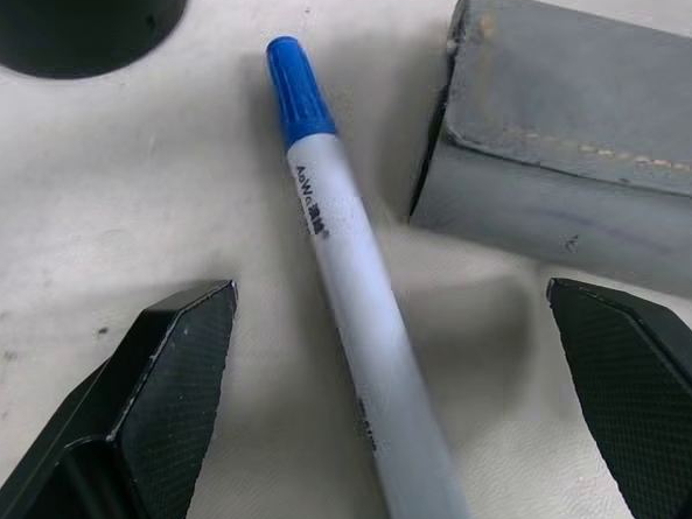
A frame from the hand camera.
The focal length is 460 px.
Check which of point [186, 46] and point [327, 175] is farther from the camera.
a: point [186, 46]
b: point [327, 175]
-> a
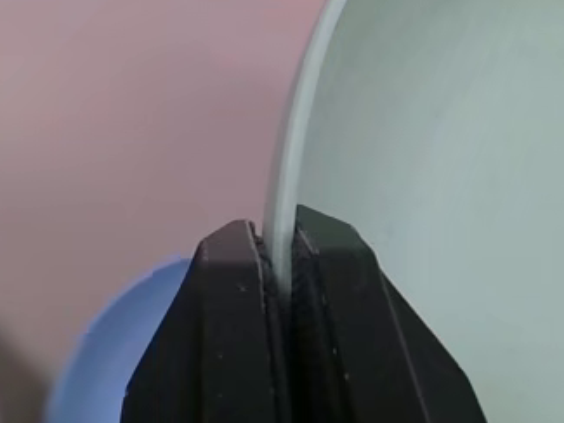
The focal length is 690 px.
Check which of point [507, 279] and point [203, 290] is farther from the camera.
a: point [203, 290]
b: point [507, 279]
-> b
